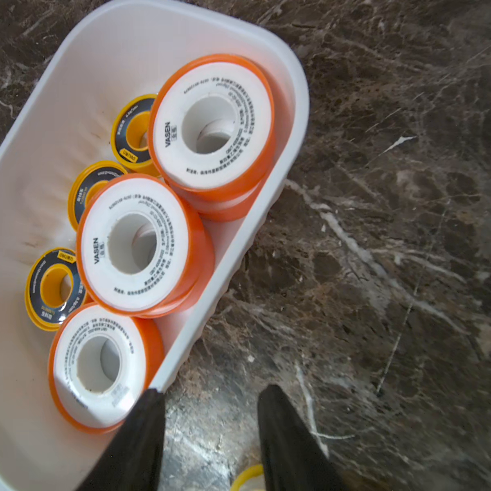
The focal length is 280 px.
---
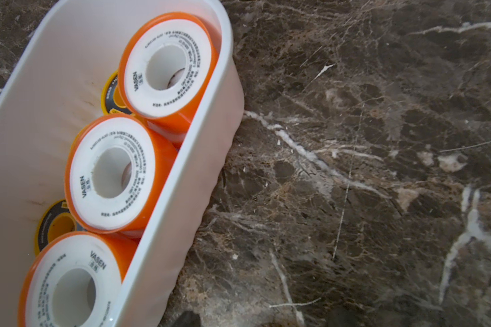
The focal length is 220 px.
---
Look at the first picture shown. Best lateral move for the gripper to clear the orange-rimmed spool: right.
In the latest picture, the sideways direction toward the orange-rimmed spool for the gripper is left.
